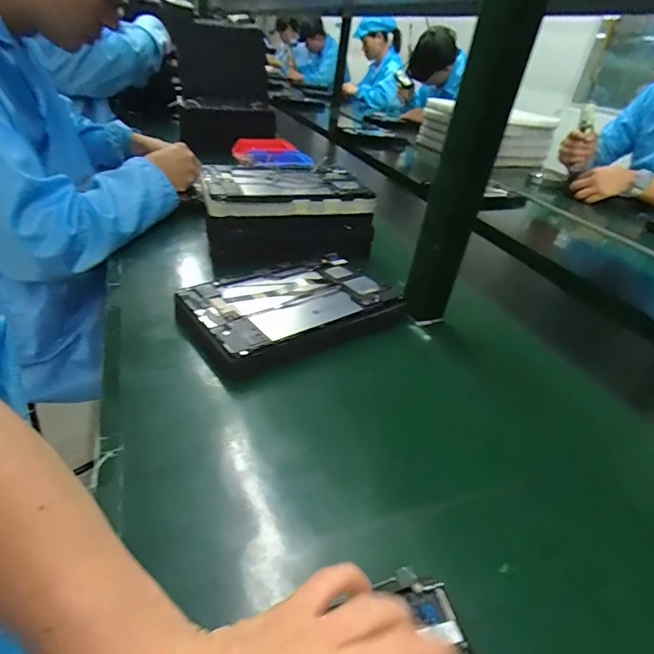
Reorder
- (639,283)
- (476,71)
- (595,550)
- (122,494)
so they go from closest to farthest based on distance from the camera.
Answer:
(122,494)
(476,71)
(595,550)
(639,283)

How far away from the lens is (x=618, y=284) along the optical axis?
1337mm

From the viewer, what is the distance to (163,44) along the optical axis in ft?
4.73

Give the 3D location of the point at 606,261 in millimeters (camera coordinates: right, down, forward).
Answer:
(894, -209, 1357)

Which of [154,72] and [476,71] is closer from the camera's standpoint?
[476,71]

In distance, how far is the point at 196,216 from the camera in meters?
0.76

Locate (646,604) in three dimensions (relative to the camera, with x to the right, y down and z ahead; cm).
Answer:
(36.8, 32.0, 48.8)

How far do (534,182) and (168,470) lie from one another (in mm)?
1389

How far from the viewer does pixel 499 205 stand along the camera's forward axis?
1.17 metres

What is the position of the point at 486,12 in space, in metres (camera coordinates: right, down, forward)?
(0.139, -0.274, 0.370)

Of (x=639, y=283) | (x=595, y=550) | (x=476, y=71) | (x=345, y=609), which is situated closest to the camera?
(x=345, y=609)

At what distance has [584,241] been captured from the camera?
4.551 ft

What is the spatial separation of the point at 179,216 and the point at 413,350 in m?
0.49

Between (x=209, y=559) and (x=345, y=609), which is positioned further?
(x=209, y=559)

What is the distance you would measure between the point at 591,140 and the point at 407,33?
1.51m

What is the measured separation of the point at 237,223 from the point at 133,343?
0.23m

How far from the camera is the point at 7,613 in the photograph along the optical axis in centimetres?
14.2

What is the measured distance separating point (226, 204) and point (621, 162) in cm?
143.1

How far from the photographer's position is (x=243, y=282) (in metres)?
0.54

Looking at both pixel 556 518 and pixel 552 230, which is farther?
pixel 552 230

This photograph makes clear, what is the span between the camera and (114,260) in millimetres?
611

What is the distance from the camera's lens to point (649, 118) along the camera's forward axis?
130.9 centimetres

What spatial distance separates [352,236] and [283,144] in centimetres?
50.4
